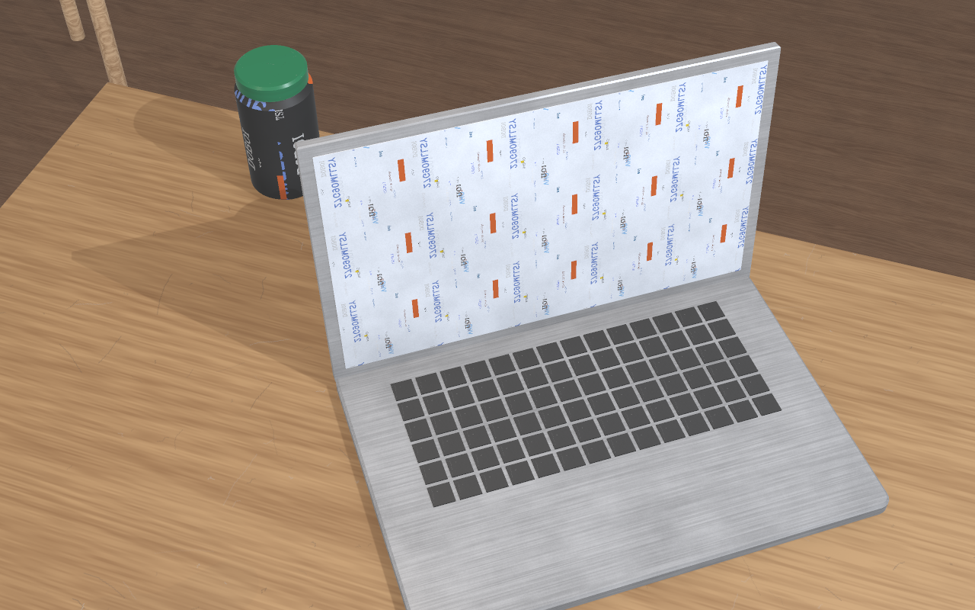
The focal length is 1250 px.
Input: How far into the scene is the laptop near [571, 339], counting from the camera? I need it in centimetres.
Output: Approximately 94.8 centimeters.
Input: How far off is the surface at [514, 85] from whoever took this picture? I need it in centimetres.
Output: Depth: 238.9 centimeters.
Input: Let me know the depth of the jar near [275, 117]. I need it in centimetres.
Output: Around 99.2 centimeters.
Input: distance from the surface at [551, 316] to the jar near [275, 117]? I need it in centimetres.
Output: The distance is about 27.1 centimeters.
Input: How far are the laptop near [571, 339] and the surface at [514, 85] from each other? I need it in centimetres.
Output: Estimated: 150.9 centimeters.
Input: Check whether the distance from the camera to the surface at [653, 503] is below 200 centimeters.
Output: Yes
